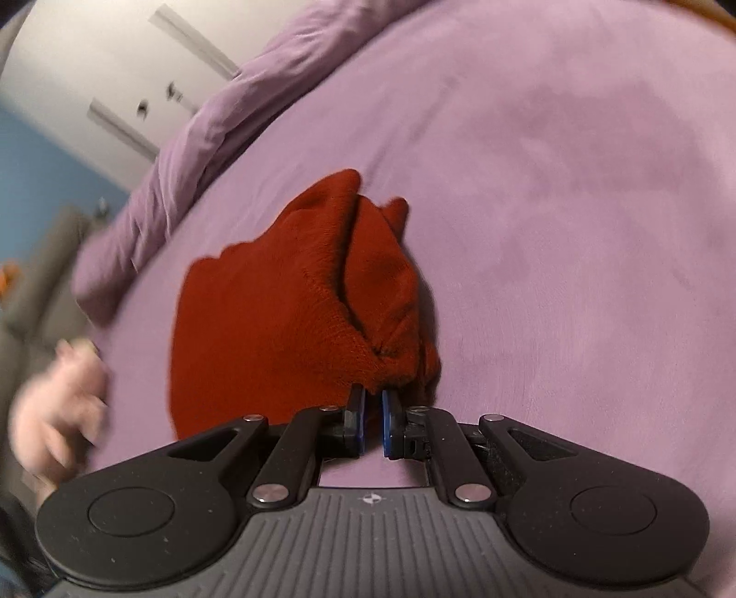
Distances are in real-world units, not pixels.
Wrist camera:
Question: dist point (x=411, y=300) to point (x=497, y=71)? Tell me briefly.
Answer: The 3D distance between point (x=411, y=300) and point (x=497, y=71) comes to 27.8 centimeters.

Question: I'd like to know which is nearer the camera: point (x=582, y=320) or point (x=497, y=71). Answer in a sentence.
Answer: In this photo, of point (x=582, y=320) and point (x=497, y=71), the one closer to the camera is point (x=582, y=320).

Question: Does the gap between the lens and point (x=644, y=138) exceed 7 centimeters? (yes/no)
Answer: Yes

Question: point (x=571, y=403) further than 20 centimeters from cam
(yes/no)
Answer: No

Question: How far into the scene is point (x=504, y=210), counting from the camera? Tell me briefly.
Answer: The distance between the lens and point (x=504, y=210) is 20.3 centimeters.

Question: How far is point (x=644, y=138) away from point (x=582, y=320)? Tell me briefly.
Answer: As the crow flies, point (x=644, y=138) to point (x=582, y=320) is 13.1 centimeters.

Question: What's the depth to point (x=610, y=111)? Tell me briefly.
Answer: Point (x=610, y=111) sits 17.0 centimeters from the camera.

Question: i need the depth for point (x=411, y=300)
Tell me briefly.
Answer: Point (x=411, y=300) lies at roughly 18.1 centimeters from the camera.

